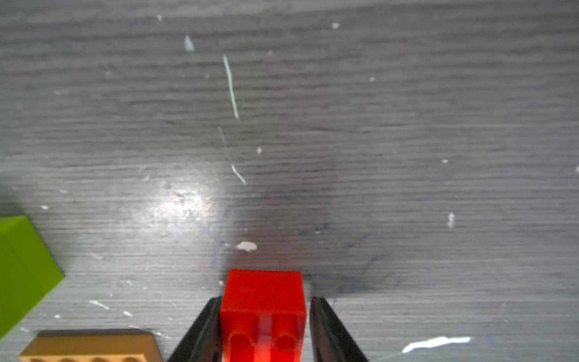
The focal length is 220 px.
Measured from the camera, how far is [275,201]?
0.079 m

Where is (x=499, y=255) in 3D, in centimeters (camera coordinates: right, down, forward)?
(8.1, 2.7, 9.1)

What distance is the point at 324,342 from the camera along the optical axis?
77 millimetres

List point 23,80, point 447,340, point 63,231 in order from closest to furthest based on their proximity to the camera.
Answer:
1. point 23,80
2. point 63,231
3. point 447,340

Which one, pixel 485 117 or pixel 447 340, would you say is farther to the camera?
pixel 447 340

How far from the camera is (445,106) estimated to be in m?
0.069

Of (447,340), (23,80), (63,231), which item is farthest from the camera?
(447,340)

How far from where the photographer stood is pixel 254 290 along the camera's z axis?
0.273 ft

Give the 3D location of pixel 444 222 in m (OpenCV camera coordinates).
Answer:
(0.056, 0.014, 0.084)

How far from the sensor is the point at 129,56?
2.36 inches

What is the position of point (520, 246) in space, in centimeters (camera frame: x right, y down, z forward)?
(8.7, 2.3, 8.9)

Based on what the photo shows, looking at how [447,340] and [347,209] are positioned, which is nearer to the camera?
[347,209]

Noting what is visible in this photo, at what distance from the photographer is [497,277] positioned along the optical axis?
0.095 meters

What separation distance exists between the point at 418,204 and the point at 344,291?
0.045 m

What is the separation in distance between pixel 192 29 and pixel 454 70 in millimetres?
73

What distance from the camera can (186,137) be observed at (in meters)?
0.069

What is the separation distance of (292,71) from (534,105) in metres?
0.072

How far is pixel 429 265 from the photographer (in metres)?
0.092

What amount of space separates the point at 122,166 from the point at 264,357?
8.6cm

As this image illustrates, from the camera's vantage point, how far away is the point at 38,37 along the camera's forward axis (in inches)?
2.25

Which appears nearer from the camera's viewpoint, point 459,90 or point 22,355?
point 459,90

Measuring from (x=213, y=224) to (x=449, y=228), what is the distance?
8.8 cm
